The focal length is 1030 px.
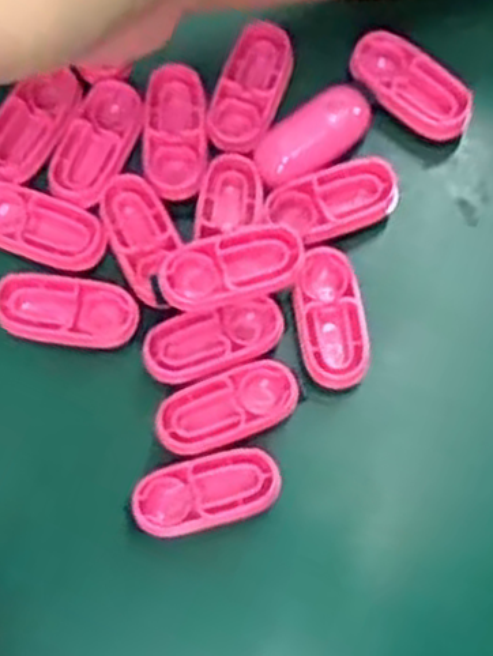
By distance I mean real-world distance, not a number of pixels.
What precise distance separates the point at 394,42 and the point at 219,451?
0.376 ft

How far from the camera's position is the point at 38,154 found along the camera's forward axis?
0.858 ft

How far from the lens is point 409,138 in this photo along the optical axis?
273 mm

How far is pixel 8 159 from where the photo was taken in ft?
0.856

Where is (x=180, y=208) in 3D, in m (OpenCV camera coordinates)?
(-0.017, -0.030, 0.266)

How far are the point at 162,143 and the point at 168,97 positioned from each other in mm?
14

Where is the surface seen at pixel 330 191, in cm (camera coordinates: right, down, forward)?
(2.1, -3.3, 25.8)

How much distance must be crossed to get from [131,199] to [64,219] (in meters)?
0.017

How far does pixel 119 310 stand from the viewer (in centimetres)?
25.1

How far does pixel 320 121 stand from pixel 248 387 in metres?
0.070

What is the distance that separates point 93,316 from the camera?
25.0cm

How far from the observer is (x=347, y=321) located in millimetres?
249

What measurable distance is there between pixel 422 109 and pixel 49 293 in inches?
4.11

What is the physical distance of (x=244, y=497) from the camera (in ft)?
0.772

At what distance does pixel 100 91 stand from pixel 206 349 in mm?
72

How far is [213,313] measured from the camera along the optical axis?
0.246m

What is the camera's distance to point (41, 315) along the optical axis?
25.0cm

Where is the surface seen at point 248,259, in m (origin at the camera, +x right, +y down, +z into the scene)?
(0.001, -0.016, 0.245)
